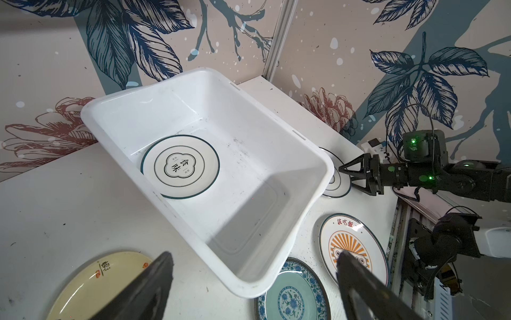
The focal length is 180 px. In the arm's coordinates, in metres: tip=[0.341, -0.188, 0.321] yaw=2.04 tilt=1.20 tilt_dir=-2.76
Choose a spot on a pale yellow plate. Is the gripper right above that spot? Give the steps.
Pale yellow plate: pixel (105, 277)
Where the gripper would land: (214, 307)
Offset right in the picture ≈ -0.187 m
Offset up in the picture ≈ 0.036 m
Picture right, in the arm's axes = (cos(yaw), sin(yaw)) = (cos(2.04), sin(2.04)) = (-0.452, 0.892)
Picture up, in the arm's axes = (-sin(yaw), cos(yaw)) = (-0.892, -0.452)
Move = offset right × picture right + offset up × picture up = -0.187 × (-0.452, 0.892) + 0.036 × (-0.892, -0.452) = (0.052, -0.183) m
Goal = tip + move = (0.341, -0.188) + (0.052, -0.183) = (0.393, -0.371) m
Length of the move = √(0.052² + (-0.183)²) = 0.190 m
Lined up (within 0.02 m)? 0.190 ≥ 0.02, so no
